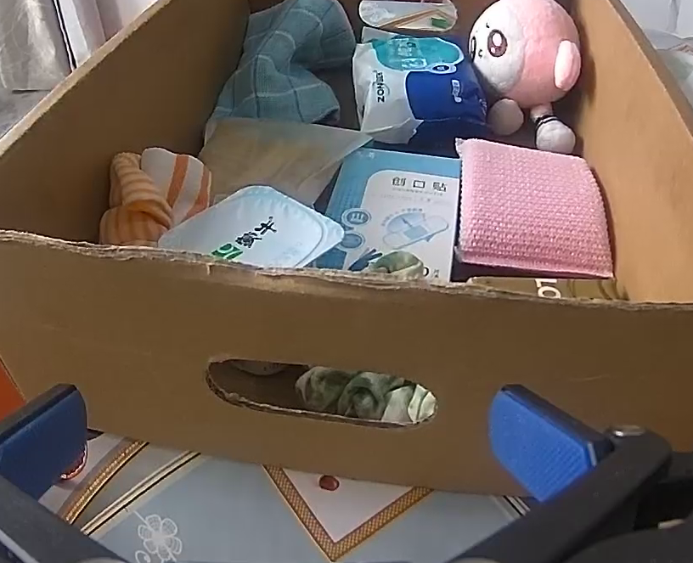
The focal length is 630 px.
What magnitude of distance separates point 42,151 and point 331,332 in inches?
6.24

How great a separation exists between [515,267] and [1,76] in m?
1.65

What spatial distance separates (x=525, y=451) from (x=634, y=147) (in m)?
0.24

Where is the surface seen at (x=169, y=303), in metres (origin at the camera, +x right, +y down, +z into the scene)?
(-0.057, 0.008, 0.201)

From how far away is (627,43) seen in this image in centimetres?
31.9

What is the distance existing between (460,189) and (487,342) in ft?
0.64

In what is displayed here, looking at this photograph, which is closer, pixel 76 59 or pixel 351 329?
pixel 351 329

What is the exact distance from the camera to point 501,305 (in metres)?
0.18

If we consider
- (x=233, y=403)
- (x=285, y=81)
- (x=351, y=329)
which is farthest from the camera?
(x=285, y=81)

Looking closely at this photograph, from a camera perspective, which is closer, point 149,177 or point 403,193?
point 149,177

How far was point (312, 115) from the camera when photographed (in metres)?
0.43

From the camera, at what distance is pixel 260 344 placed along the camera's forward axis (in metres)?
0.21

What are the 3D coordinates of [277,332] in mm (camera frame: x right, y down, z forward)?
(-22, 16, 201)

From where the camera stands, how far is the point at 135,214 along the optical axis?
29.5cm

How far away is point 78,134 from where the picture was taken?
0.920 feet

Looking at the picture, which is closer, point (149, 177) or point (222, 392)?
point (222, 392)

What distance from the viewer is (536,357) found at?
7.49 inches

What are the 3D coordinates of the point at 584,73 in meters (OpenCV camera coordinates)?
(0.166, -0.139, 0.398)

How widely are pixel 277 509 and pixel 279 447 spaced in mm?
27

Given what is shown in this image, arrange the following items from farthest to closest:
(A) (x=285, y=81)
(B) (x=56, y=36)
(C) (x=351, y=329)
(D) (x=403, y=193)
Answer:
(B) (x=56, y=36)
(A) (x=285, y=81)
(D) (x=403, y=193)
(C) (x=351, y=329)

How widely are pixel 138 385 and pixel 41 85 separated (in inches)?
61.70

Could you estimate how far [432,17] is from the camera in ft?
1.55

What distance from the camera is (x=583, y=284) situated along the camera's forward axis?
29.9 centimetres
